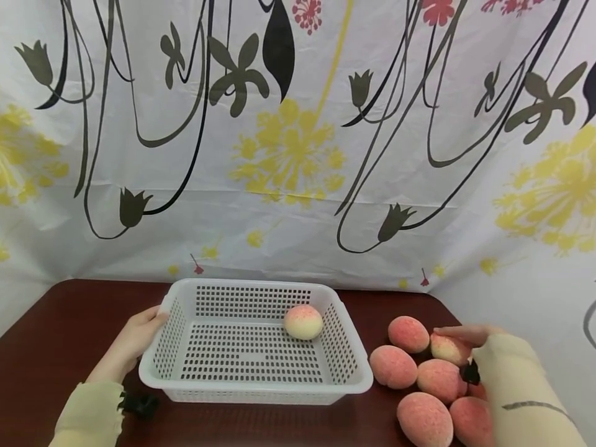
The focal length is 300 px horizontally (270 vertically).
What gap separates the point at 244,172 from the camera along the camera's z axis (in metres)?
0.627

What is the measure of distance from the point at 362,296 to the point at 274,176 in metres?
0.539

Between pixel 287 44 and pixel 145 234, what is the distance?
52.7 centimetres

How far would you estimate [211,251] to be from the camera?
0.704 meters

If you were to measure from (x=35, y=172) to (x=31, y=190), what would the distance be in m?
0.047

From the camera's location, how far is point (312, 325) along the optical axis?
1.960ft

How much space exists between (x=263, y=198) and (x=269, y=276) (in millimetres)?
230

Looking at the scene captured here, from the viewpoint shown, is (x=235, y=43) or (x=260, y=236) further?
(x=260, y=236)

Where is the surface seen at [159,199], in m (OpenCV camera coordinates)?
(-0.294, -0.056, 0.598)

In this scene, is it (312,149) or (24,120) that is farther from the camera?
(312,149)

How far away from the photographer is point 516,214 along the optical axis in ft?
2.054

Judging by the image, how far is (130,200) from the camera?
584 mm

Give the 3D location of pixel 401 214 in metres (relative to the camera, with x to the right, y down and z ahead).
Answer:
(0.236, -0.023, 0.724)

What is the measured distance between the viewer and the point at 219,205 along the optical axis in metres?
0.654

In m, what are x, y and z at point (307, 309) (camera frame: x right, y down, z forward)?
(0.017, 0.197, 0.619)

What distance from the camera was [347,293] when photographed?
963mm

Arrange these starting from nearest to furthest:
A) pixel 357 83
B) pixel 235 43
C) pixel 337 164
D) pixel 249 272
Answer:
pixel 235 43 → pixel 357 83 → pixel 337 164 → pixel 249 272

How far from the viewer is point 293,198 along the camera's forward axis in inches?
26.55

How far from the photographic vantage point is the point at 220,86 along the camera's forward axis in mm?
527

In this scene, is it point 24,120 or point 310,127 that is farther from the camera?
point 310,127

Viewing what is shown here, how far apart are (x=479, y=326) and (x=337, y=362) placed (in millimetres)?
254

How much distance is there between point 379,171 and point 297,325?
0.394m

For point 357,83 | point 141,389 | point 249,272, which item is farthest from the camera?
point 249,272
